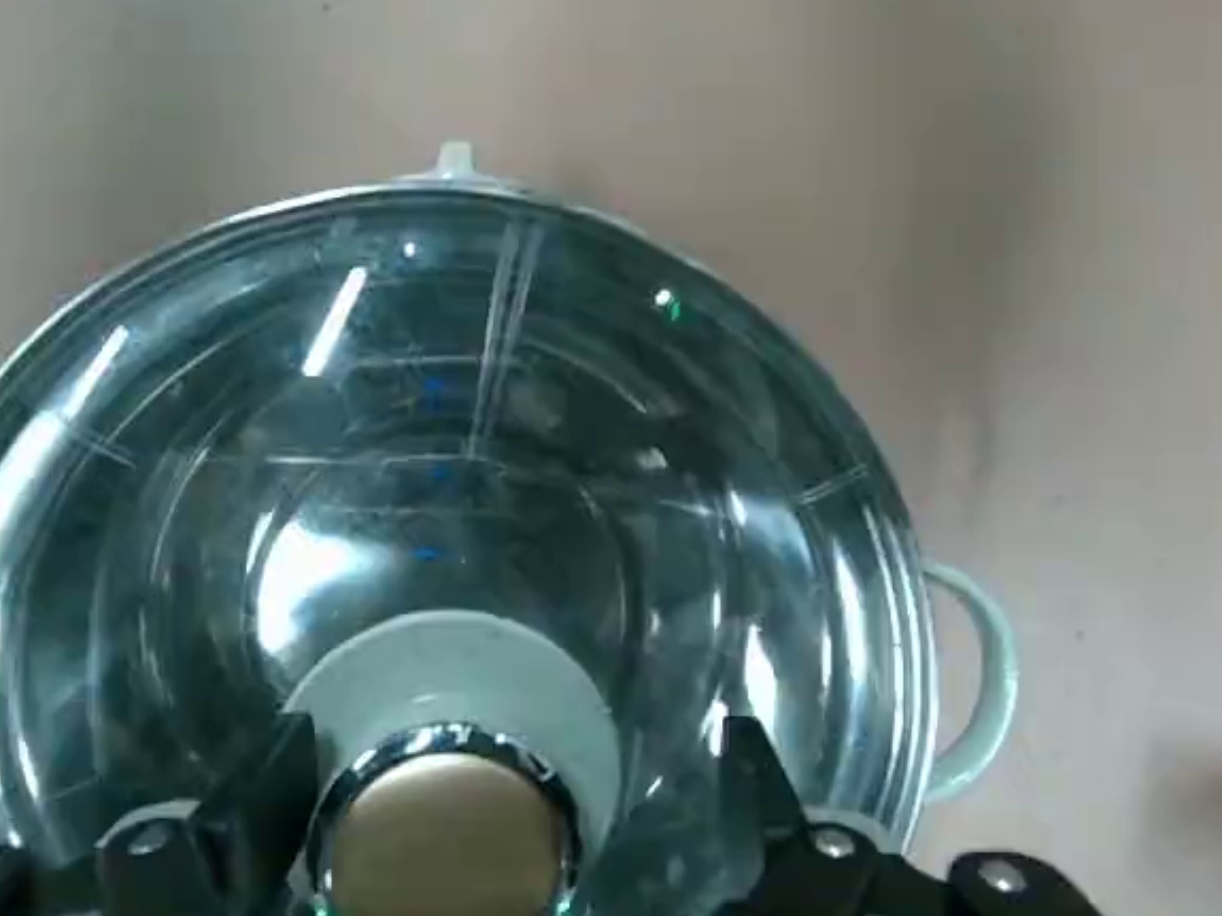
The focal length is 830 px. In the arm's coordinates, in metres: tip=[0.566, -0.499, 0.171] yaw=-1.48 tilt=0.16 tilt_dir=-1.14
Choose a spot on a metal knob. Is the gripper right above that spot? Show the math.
Metal knob: pixel (447, 844)
Going straight down, the gripper lands at: (521, 740)
Offset right in the picture ~ -0.014 m
Offset up in the picture ~ -0.008 m
Picture right, in the arm's axes = (cos(yaw), sin(yaw)) = (cos(-1.48), sin(-1.48)) = (0.091, -0.996)
Picture up, in the arm's axes = (-sin(yaw), cos(yaw)) = (0.996, 0.091)
Move = offset right * picture right + offset up * picture up = -0.014 * (0.091, -0.996) + (-0.008) * (0.996, 0.091) = (-0.009, 0.013) m
New position = tip + move = (0.566, -0.499) + (-0.009, 0.013) = (0.557, -0.486) m
Distance to move = sqrt((-0.009)**2 + 0.013**2) = 0.016 m
Lined up (within 0.02 m)? 0.016 < 0.02, so yes
